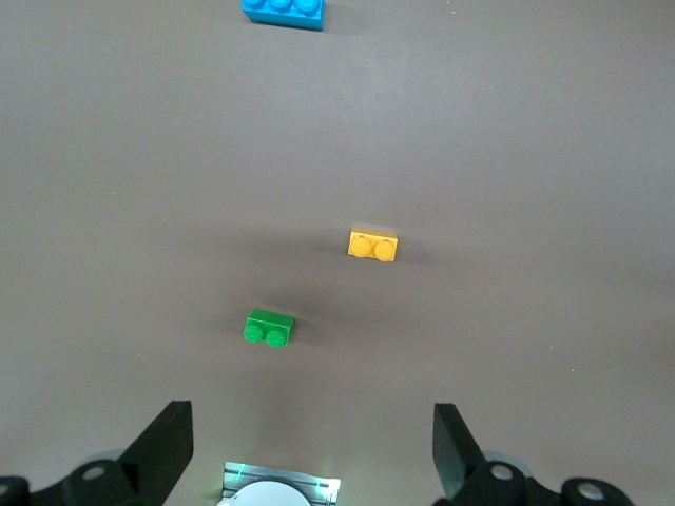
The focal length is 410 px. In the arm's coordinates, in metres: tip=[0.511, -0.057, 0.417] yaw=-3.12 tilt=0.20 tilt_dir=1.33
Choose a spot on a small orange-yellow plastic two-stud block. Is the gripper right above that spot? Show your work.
Small orange-yellow plastic two-stud block: pixel (366, 242)
Going straight down, the gripper lands at: (348, 217)
Gap right in the picture ≈ 0.024 m
Gap up in the picture ≈ -0.027 m
Picture right, in the arm's axes = (cos(yaw), sin(yaw)) = (cos(-3.12), sin(-3.12)) = (-1.000, -0.022)
Picture up, in the arm's axes = (-sin(yaw), cos(yaw)) = (0.022, -1.000)
Move = gap right * picture right + gap up * picture up = 0.024 * (-1.000, -0.022) + (-0.027) * (0.022, -1.000) = (-0.025, 0.026) m
New position = tip + move = (0.511, -0.057) + (-0.025, 0.026) = (0.486, -0.031) m
Length of the move = sqrt((-0.025)^2 + 0.026^2) = 0.036 m
Lined up (within 0.02 m)? 0.036 >= 0.02, so no
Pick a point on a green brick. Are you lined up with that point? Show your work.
Green brick: pixel (266, 326)
Going straight down, the gripper lands at: (348, 217)
Gap right in the picture ≈ -0.118 m
Gap up in the picture ≈ -0.148 m
Picture right, in the arm's axes = (cos(yaw), sin(yaw)) = (cos(-3.12), sin(-3.12)) = (-1.000, -0.022)
Picture up, in the arm's axes = (-sin(yaw), cos(yaw)) = (0.022, -1.000)
Move = gap right * picture right + gap up * picture up = -0.118 * (-1.000, -0.022) + (-0.148) * (0.022, -1.000) = (0.115, 0.151) m
New position = tip + move = (0.511, -0.057) + (0.115, 0.151) = (0.626, 0.094) m
Length of the move = sqrt(0.115^2 + 0.151^2) = 0.190 m
Lined up (within 0.02 m)? 0.190 >= 0.02, so no
